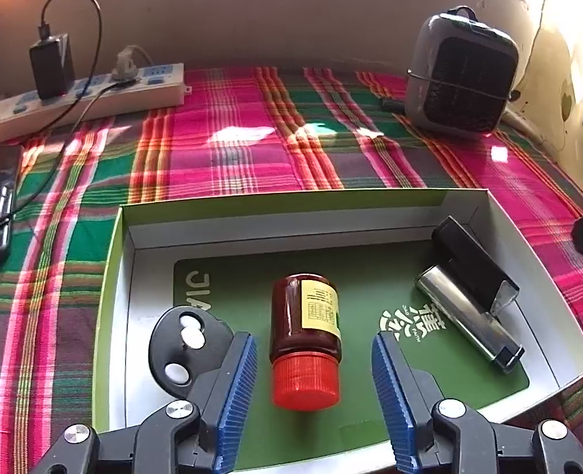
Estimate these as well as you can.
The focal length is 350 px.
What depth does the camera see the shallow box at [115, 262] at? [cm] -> Around 16 centimeters.
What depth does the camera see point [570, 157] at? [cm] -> Around 44 centimeters.
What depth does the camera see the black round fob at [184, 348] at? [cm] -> Around 14 centimeters.
